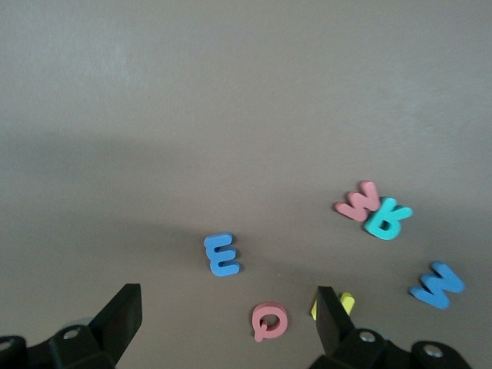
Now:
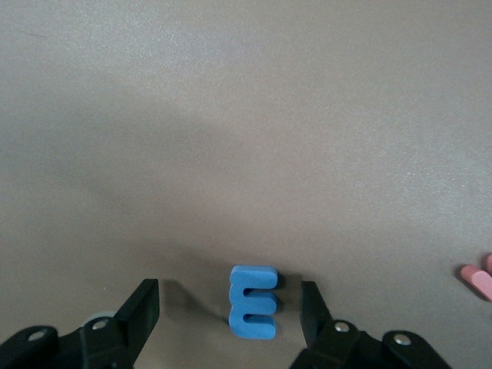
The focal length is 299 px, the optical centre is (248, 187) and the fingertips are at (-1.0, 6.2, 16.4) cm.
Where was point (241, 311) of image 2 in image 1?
[216, 261]
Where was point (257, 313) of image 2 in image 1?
[225, 260]
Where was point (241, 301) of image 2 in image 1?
[214, 256]
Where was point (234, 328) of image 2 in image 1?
[213, 272]
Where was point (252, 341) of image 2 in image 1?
[226, 277]
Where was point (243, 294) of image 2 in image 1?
[214, 251]
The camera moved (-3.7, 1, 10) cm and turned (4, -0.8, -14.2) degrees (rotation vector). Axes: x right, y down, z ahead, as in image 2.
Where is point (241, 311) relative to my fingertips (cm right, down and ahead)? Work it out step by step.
In image 1: (216, 261)
Lens distortion: small
Without the rotation = (216, 261) rotated by (-4, 0.8, 14.2) degrees = (200, 273)
Shift in x = 200 − 241 = -41 px
Pixels from centre = 200 − 248 = -48 px
Depth = (focal length × move right − pixels from centre × move ahead) / shift = (299 × (-3.7) − (-48) × 10) / (-41) = (-1106.3 − (-480)) / (-41) = -626.3 / (-41) = 15.3 cm
Right of the camera = (x − centre x) × depth / focal length = (241 − 248) × 15.3 / 299 = -0.4 cm
Down from the camera = (y − centre y) × depth / focal length = (311 − 187) × 15.3 / 299 = 6.3 cm
Offset = (right, down, depth) − fingertips = (-0.4, 6.3, 15.3) − (-1.0, 6.2, 16.4) = (0.6, 0.1, -1.1) cm
Is that point where the fingertips would close? yes
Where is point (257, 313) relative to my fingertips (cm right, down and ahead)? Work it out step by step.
In image 1: (225, 260)
Lens distortion: small
Without the rotation = (225, 260) rotated by (-4, 0.8, 14.2) degrees = (209, 275)
Shift in x = 209 − 257 = -48 px
Pixels from centre = 209 − 248 = -39 px
Depth = (focal length × move right − pixels from centre × move ahead) / shift = (299 × (-3.7) − (-39) × 10) / (-48) = (-1106.3 − (-390)) / (-48) = -716.3 / (-48) = 14.9 cm
Right of the camera = (x − centre x) × depth / focal length = (257 − 248) × 14.9 / 299 = 0.4 cm
Down from the camera = (y − centre y) × depth / focal length = (313 − 187) × 14.9 / 299 = 6.3 cm
Offset = (right, down, depth) − fingertips = (0.4, 6.3, 14.9) − (-1.0, 6.2, 16.4) = (1.4, 0.1, -1.5) cm
Is that point where the fingertips would close? yes
